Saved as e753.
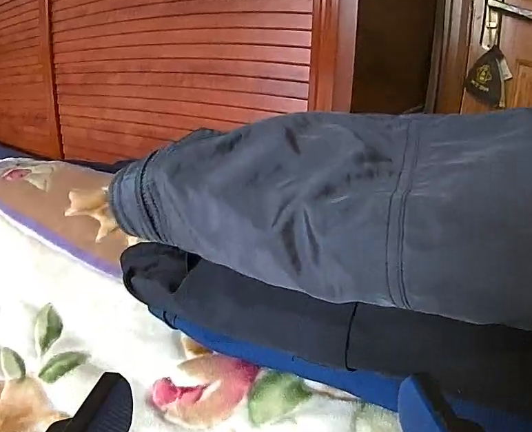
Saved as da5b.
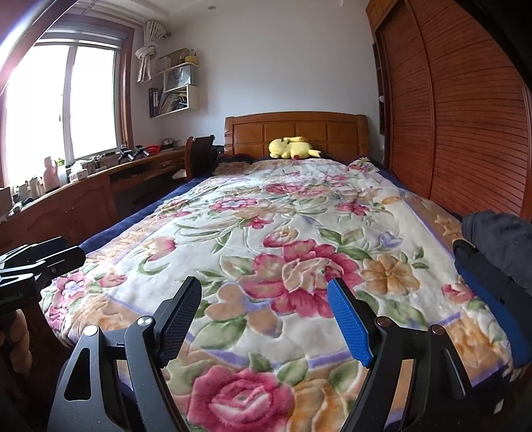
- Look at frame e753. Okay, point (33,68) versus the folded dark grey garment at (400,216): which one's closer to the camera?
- The folded dark grey garment at (400,216)
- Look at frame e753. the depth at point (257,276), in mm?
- 256 mm
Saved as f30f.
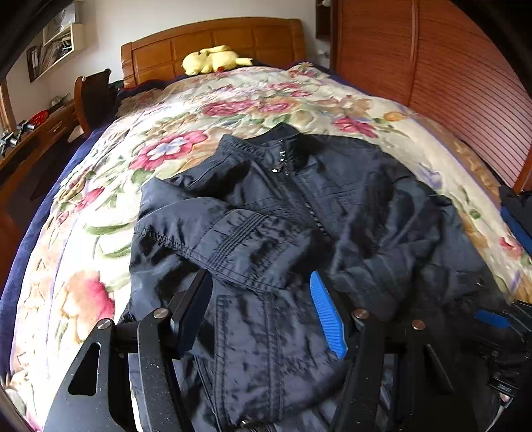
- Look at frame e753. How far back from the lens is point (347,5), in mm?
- 466 mm
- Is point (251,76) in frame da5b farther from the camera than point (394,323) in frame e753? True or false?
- True
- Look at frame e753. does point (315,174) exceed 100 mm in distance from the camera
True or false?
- True
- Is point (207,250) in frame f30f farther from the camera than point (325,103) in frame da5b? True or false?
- False
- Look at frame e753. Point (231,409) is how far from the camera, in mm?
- 285 mm
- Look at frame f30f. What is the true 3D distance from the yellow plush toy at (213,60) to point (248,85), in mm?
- 398 mm
